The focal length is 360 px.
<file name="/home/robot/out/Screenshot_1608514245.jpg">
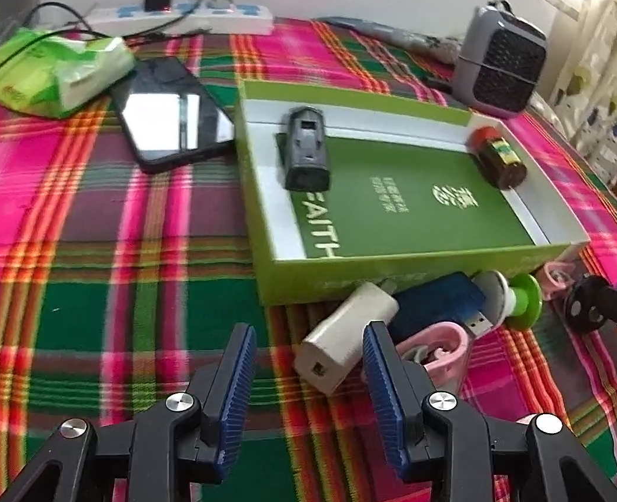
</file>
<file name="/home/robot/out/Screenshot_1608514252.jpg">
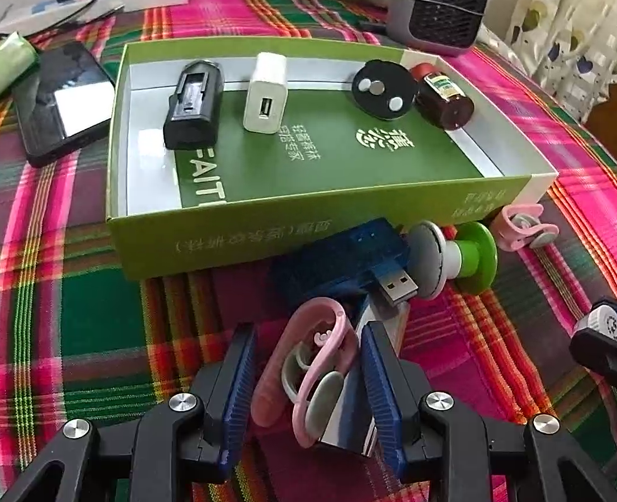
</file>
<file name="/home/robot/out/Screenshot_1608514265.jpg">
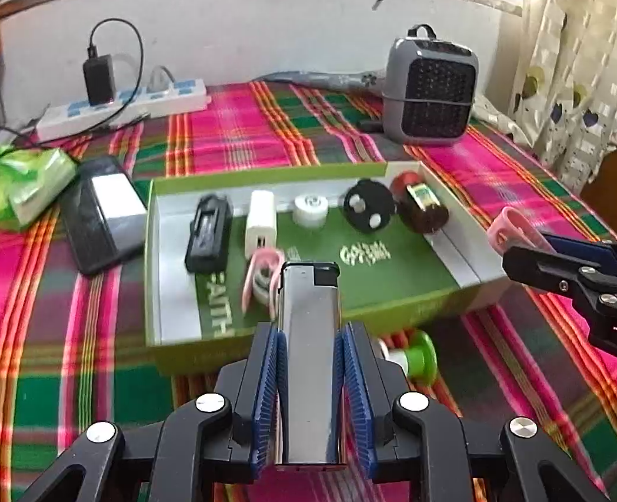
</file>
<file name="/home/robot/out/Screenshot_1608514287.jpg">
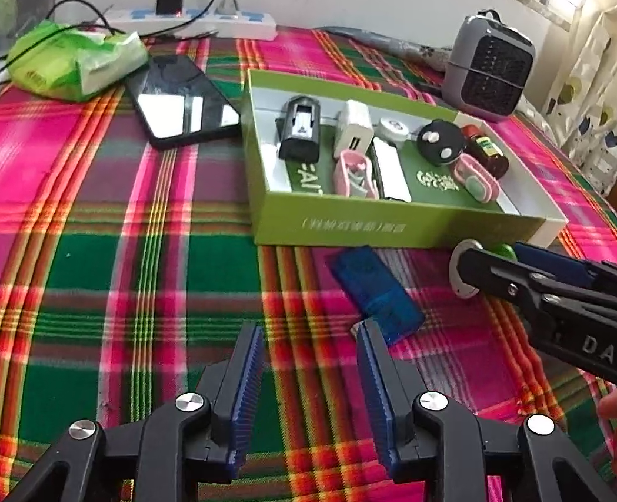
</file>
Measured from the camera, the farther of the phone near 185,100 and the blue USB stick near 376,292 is the phone.
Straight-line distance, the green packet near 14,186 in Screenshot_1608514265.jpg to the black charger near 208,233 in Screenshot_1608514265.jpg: 19.9 cm.
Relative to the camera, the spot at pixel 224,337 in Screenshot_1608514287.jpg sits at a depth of 15.6 cm.
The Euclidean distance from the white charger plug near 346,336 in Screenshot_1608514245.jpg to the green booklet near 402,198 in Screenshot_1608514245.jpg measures 13.0 cm.
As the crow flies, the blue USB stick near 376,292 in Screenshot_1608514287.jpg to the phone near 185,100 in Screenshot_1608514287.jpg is 21.5 cm.
